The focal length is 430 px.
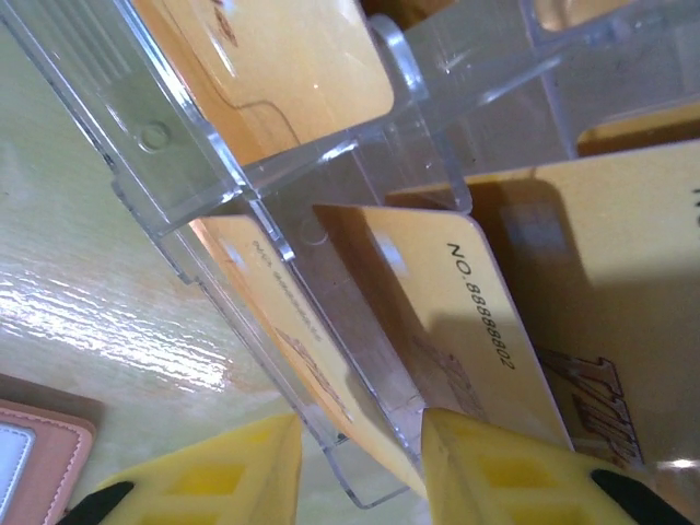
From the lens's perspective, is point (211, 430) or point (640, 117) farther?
point (211, 430)

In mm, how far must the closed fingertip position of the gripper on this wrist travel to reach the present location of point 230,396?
64

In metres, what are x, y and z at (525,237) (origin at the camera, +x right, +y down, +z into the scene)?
(0.025, -0.004, 0.062)

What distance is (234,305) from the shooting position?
0.130m

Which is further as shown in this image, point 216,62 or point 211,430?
point 211,430

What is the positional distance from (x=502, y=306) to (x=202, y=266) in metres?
0.091

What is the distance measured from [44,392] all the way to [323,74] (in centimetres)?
13.1

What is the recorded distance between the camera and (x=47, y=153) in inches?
4.22

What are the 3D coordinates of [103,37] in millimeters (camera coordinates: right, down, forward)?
(-60, -54, 101)

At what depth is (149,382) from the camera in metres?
0.133

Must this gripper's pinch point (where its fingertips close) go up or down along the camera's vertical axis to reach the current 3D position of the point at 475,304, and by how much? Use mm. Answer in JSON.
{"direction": "up", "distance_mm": 30}

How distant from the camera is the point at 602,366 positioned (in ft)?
0.219

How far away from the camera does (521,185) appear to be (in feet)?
0.189

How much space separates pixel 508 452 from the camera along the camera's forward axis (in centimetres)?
7.1

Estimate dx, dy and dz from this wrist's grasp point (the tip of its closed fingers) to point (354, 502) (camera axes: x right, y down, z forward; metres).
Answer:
(-0.001, 0.056, 0.071)

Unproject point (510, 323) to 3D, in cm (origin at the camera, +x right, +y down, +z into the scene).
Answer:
(2.3, 0.9, 6.2)

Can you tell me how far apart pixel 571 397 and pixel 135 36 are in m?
0.125

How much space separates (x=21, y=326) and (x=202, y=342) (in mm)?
50

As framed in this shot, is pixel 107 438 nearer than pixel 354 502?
Yes

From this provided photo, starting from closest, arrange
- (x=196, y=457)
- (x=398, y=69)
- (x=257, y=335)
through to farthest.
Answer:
(x=398, y=69) < (x=196, y=457) < (x=257, y=335)

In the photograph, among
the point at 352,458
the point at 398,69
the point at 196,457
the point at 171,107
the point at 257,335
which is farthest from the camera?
the point at 352,458

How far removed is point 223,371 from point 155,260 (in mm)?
41

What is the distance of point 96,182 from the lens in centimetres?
11.1

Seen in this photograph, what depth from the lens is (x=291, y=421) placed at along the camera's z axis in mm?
85

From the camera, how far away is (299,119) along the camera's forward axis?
6.6cm

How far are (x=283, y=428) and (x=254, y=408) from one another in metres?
0.068

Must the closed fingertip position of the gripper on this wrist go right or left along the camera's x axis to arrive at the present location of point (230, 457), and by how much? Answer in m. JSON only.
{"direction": "left", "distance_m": 0.023}
